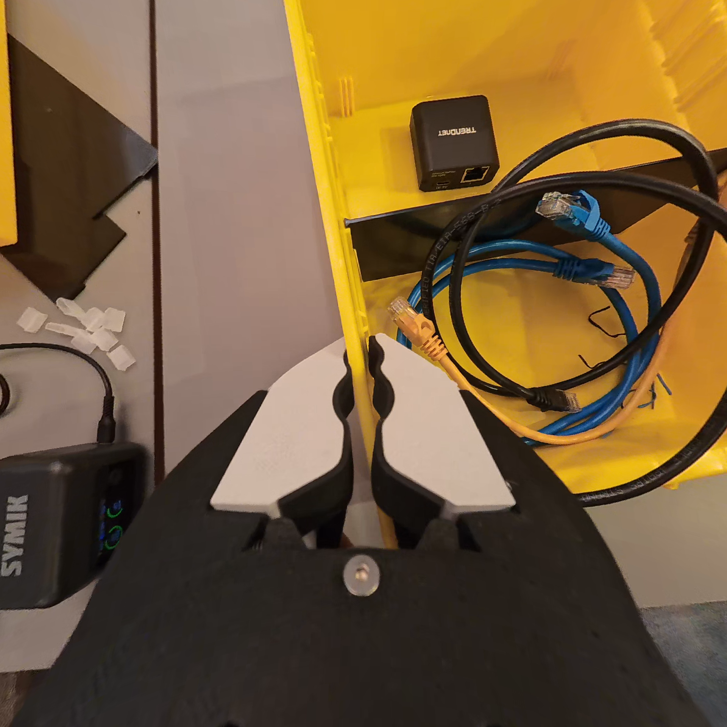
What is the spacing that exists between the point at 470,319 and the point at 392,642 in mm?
192

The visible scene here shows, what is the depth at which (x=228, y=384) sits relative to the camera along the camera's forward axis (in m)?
0.21

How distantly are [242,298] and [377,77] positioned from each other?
0.18 meters

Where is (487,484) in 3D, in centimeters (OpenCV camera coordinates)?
(2.7, 2.7, 6.7)

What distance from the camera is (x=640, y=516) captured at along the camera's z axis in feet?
0.64

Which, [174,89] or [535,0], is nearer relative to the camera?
[535,0]

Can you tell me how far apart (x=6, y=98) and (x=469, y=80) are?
1.160 feet

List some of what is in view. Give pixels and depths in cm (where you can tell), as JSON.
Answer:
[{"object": "orange cord", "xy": [423, 326]}, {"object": "yellow bin", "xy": [334, 197], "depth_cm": 12.4}, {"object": "cable", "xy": [107, 423]}, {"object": "coiled black ethernet cord", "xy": [551, 399]}, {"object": "small black switch", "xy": [452, 143], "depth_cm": 19.9}]

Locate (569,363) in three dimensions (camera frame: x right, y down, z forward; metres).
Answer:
(0.137, 0.000, 0.203)

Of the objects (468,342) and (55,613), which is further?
(55,613)

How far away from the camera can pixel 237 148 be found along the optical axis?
0.759ft

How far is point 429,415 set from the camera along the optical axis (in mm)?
85

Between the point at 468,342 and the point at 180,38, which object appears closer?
the point at 468,342

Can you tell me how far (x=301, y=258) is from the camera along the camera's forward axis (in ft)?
0.72

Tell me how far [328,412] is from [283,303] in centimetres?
15.0

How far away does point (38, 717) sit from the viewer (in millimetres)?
39

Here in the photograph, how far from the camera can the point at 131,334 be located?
225mm

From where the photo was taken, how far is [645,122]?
0.13 m
